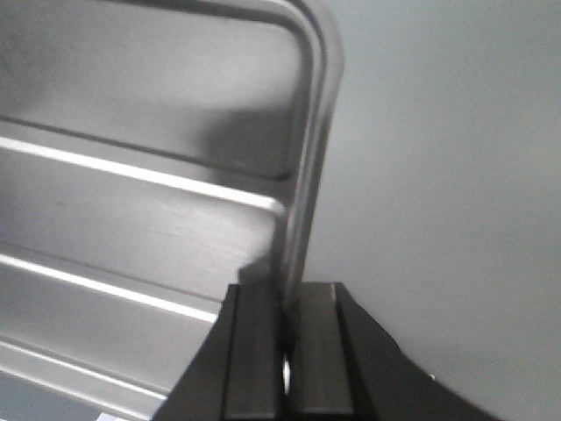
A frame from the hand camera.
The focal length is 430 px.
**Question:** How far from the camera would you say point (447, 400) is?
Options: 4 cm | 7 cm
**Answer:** 7 cm

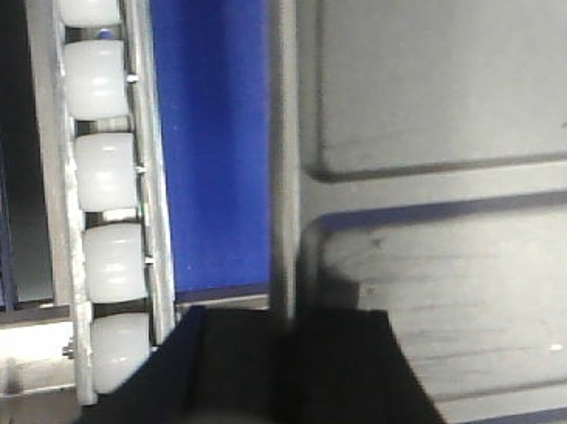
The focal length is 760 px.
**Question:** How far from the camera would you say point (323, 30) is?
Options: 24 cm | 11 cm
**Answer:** 11 cm

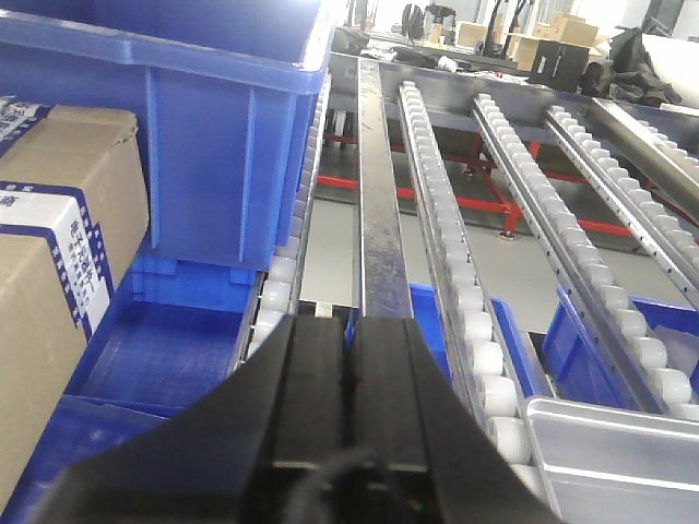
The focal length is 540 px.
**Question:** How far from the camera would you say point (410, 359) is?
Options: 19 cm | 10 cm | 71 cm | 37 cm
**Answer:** 10 cm

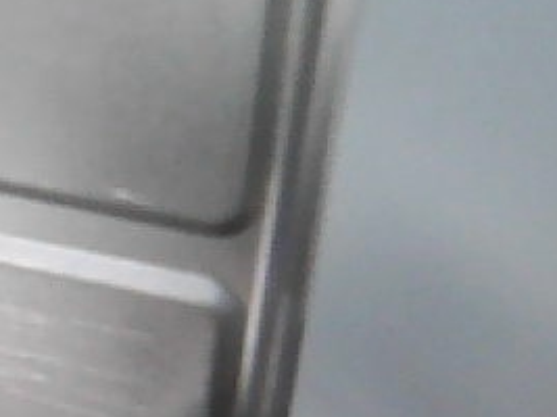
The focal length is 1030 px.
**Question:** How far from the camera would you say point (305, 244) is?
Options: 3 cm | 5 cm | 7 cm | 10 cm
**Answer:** 10 cm

